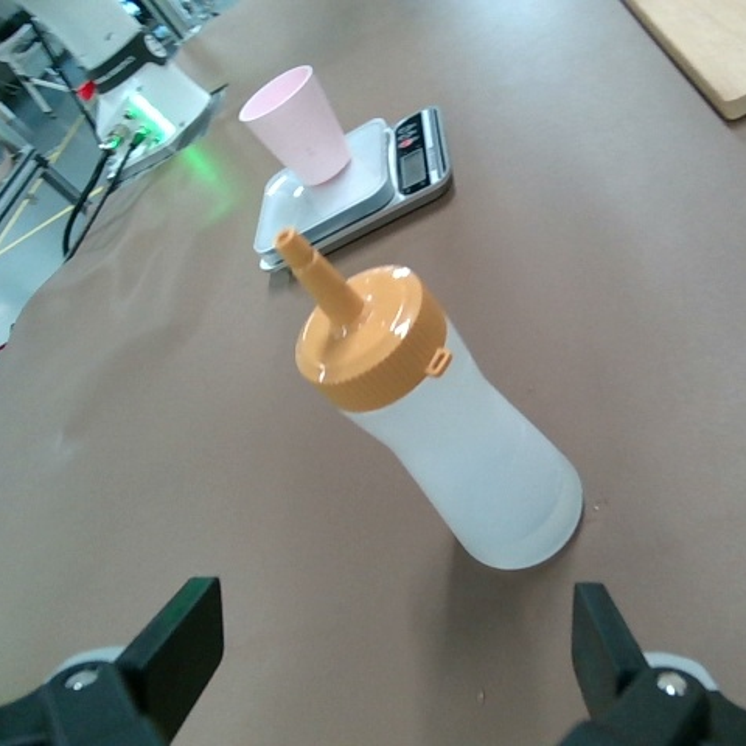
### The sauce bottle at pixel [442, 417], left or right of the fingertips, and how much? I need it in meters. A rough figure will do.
0.01 m right.

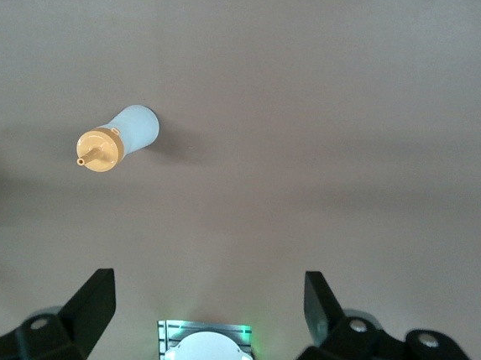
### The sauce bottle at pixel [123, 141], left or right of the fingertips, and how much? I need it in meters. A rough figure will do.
0.13 m left.

